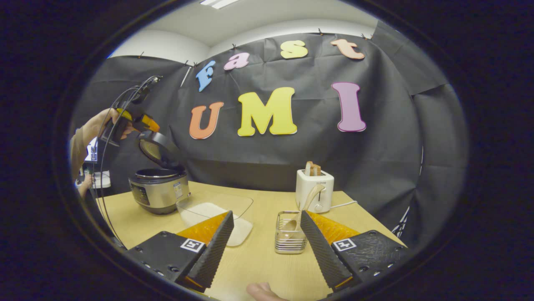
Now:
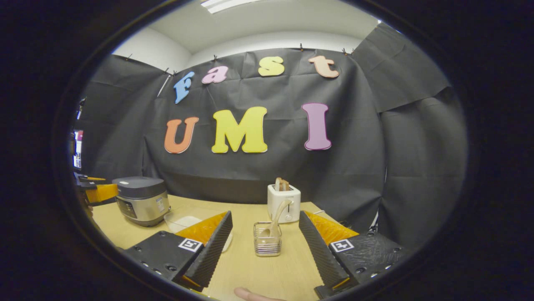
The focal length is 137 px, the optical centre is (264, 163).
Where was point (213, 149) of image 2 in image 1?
[239, 133]
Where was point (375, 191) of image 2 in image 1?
[410, 182]
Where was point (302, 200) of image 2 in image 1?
[334, 188]
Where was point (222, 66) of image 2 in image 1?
[242, 53]
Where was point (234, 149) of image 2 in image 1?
[261, 132]
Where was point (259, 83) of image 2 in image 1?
[284, 65]
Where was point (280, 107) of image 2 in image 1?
[308, 87]
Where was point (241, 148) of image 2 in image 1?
[269, 130]
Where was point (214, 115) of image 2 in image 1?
[239, 98]
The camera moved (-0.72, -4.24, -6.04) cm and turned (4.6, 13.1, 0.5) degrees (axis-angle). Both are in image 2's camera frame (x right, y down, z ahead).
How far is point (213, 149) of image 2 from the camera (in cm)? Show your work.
Match in image 1: (239, 133)
Lens distortion: small
Without the rotation = (239, 133) rotated by (-4.6, -13.1, -0.5) degrees = (205, 143)
Shift in x = 205 - 213 = -8 px, too small to triangulate
Depth ~ 81.1 cm
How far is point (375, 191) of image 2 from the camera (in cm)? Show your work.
Match in image 1: (410, 182)
Lens distortion: too large to triangulate
Depth ~ 59.0 cm
